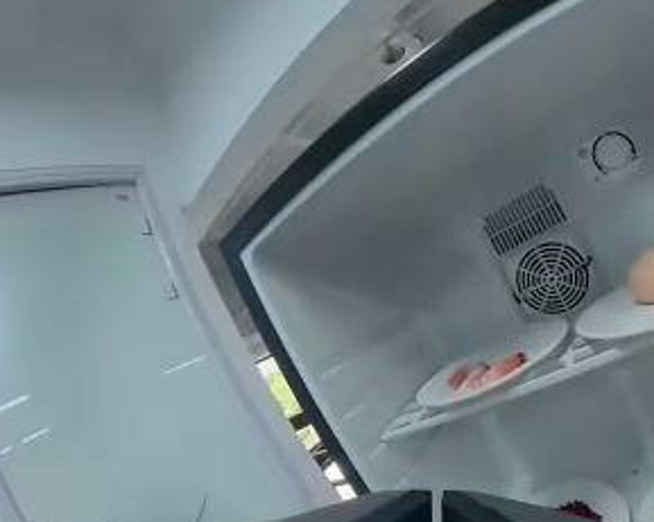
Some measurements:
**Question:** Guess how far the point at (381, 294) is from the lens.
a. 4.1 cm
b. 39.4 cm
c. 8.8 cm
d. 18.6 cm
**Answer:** b.

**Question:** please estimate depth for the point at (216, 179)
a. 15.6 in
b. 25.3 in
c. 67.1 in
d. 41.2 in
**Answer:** c.

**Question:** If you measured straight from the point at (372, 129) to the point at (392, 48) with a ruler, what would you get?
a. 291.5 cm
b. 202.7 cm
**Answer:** a.

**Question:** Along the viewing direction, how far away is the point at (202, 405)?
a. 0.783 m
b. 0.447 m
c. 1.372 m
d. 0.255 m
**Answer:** c.

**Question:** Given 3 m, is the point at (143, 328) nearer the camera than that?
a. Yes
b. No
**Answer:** a.

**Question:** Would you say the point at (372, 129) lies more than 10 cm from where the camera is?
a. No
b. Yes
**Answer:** b.

